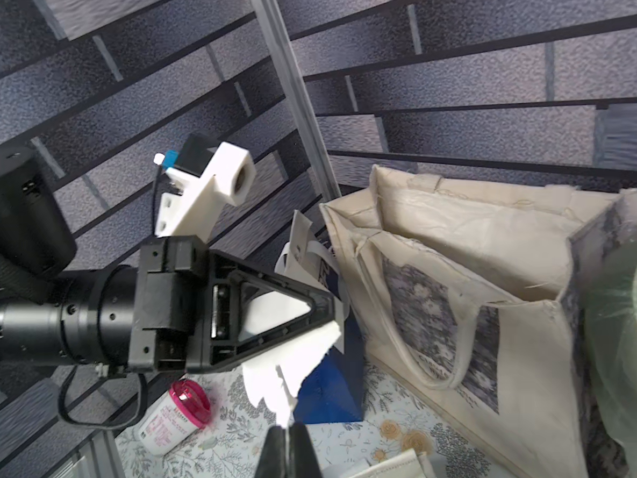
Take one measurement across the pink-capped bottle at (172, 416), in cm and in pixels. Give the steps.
Actual size ≈ 8.2 cm
Endpoints: (157, 401), (190, 434)
Size in the image = √((190 − 157)² + (434 − 401)²) = 47 px
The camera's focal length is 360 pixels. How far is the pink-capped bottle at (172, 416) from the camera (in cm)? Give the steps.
Depth = focal length × actual size ÷ size in the image = 360 × 8.2 ÷ 47 = 62.8 cm
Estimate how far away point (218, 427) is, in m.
0.67
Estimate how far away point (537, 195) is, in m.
0.42
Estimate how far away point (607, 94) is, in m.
0.44
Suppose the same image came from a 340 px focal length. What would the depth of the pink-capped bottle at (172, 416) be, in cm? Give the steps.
Depth = focal length × actual size ÷ size in the image = 340 × 8.2 ÷ 47 = 59.3 cm
